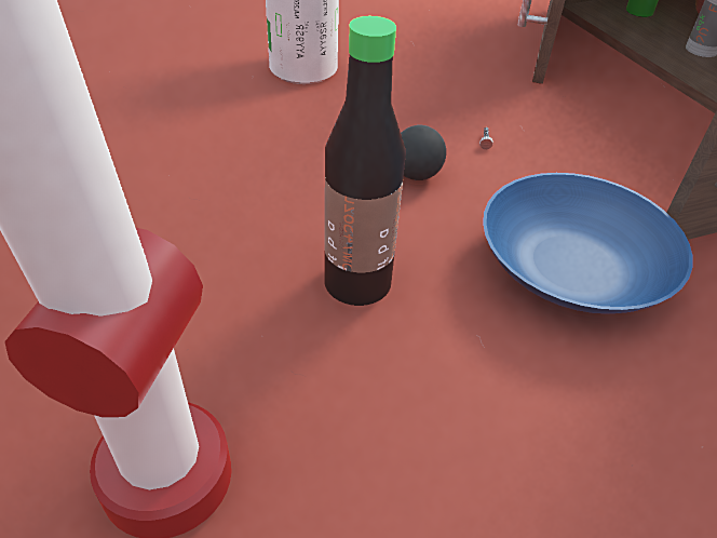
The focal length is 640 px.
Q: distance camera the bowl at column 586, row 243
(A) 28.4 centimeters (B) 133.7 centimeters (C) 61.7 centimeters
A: C
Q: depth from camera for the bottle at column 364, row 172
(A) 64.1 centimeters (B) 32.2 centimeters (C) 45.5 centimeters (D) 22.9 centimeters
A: C
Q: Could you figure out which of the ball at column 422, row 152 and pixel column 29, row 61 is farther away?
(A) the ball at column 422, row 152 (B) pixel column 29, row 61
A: A
